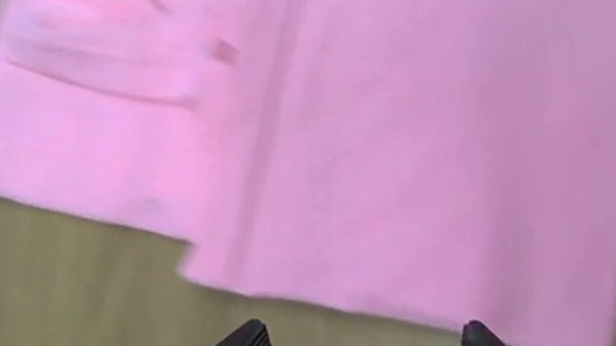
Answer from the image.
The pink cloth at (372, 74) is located 7.5 in from the end effector's fingertips.
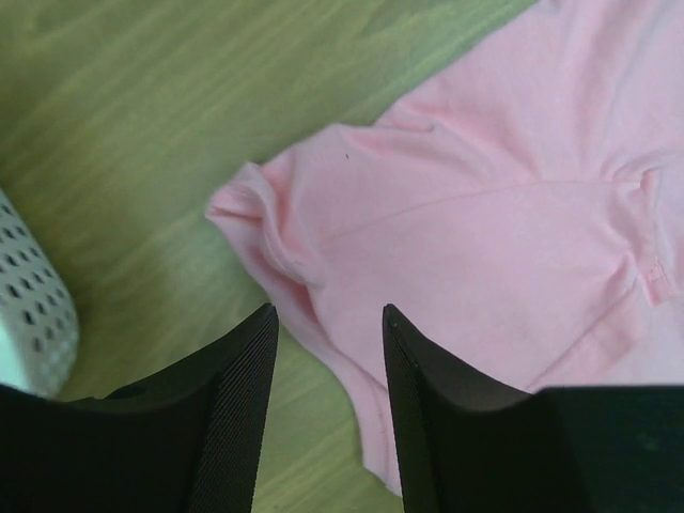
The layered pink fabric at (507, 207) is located 5.5 in from the end effector's fingertips.
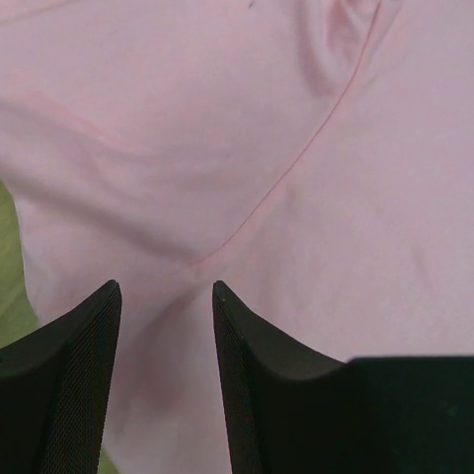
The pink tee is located 3.3 in from the end effector's fingertips.
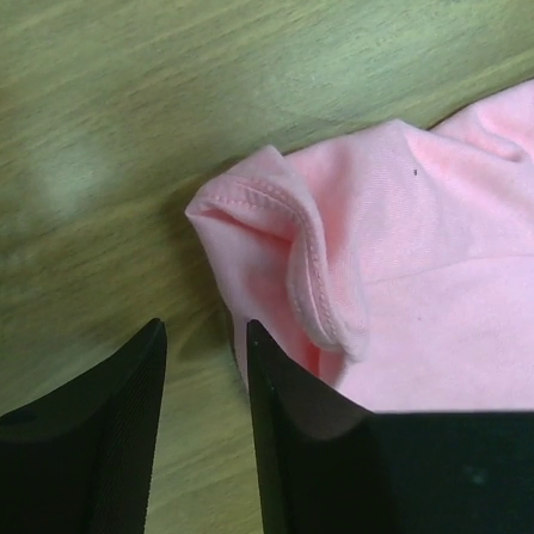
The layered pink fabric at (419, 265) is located 3.0 in from the end effector's fingertips.
